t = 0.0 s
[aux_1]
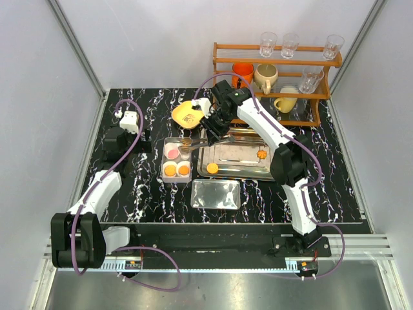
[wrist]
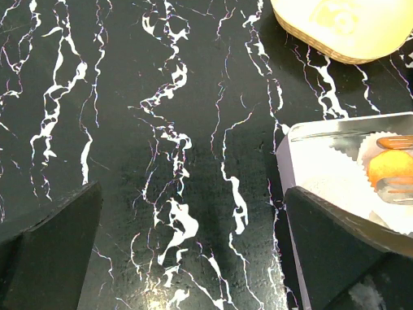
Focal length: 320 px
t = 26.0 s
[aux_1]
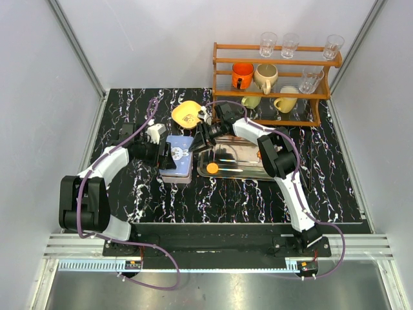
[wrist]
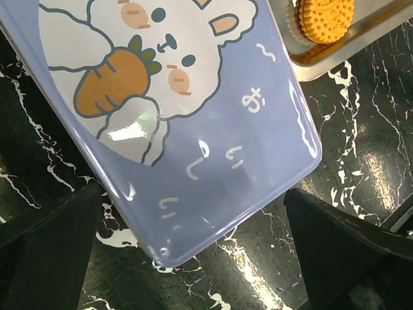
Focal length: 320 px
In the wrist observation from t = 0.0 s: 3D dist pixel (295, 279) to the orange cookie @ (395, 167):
0.123 m
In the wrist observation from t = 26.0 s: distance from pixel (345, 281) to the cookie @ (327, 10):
0.215 m
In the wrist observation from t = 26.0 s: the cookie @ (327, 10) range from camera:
0.237 m
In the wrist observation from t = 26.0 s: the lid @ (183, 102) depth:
0.153 m
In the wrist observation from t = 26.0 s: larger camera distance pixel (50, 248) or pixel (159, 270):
pixel (159, 270)
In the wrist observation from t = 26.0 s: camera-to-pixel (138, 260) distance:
0.222 m
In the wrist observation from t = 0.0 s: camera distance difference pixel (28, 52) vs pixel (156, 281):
0.070 m
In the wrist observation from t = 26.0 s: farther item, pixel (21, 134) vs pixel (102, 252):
pixel (102, 252)
